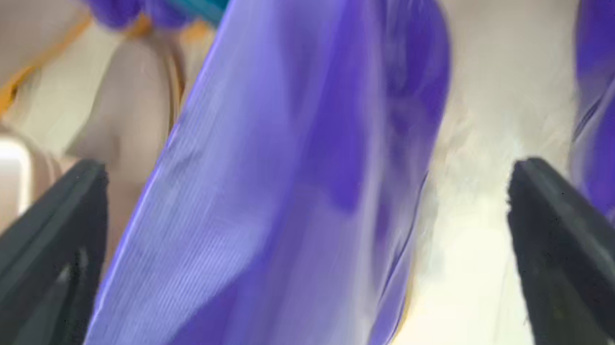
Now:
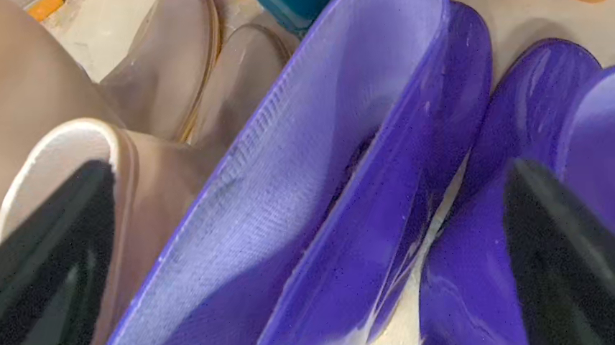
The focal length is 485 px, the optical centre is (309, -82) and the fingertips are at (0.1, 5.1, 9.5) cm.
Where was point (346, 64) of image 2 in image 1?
[282, 23]
